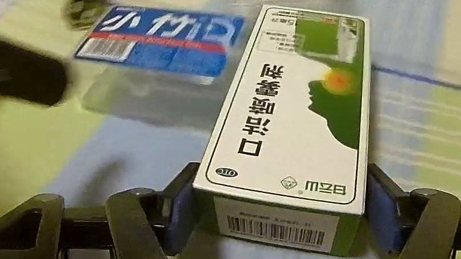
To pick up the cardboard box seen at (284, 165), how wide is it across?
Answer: About 4.8 cm.
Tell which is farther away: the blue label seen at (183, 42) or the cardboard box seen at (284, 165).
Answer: It's the blue label.
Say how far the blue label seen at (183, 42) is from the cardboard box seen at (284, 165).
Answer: I'd say 8.7 cm.
